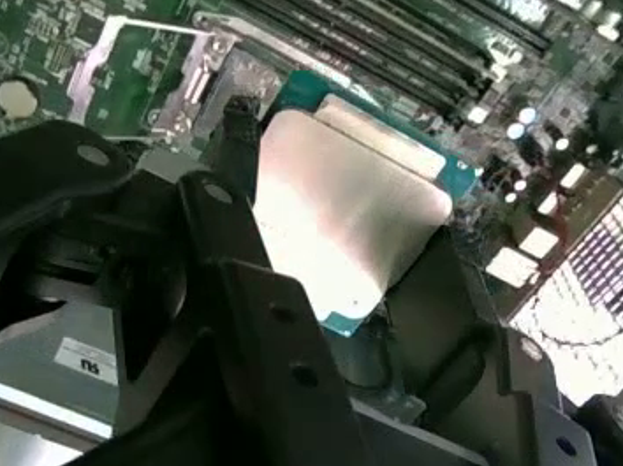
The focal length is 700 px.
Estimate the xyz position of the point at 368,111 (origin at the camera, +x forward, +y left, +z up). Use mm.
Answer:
(139, -11, 24)

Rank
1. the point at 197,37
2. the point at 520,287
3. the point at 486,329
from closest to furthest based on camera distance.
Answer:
the point at 486,329 → the point at 197,37 → the point at 520,287

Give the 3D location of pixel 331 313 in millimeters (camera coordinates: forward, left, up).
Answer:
(160, -5, -19)

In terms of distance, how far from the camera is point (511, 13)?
0.326 meters

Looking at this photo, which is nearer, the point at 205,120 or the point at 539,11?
the point at 539,11

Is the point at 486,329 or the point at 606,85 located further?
the point at 606,85

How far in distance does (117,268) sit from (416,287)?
6.9cm

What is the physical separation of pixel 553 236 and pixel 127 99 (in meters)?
0.226

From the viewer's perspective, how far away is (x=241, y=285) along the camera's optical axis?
8.6 centimetres

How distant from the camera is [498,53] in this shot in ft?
1.099

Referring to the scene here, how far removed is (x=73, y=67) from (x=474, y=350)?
0.920 feet

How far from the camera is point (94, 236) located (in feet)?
0.329

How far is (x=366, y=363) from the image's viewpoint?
1.288 ft

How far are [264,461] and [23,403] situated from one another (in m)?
0.218

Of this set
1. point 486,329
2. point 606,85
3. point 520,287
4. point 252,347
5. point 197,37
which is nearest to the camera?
point 252,347

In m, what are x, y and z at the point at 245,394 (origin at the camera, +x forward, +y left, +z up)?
(0.074, 0.007, -0.017)

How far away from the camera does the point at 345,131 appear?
0.454 ft

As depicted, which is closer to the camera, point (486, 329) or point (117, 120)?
point (486, 329)

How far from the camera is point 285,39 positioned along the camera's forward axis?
0.333 meters

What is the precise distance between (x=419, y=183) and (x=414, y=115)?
0.719ft

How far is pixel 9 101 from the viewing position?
34.4 centimetres

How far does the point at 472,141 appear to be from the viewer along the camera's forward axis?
0.361 metres
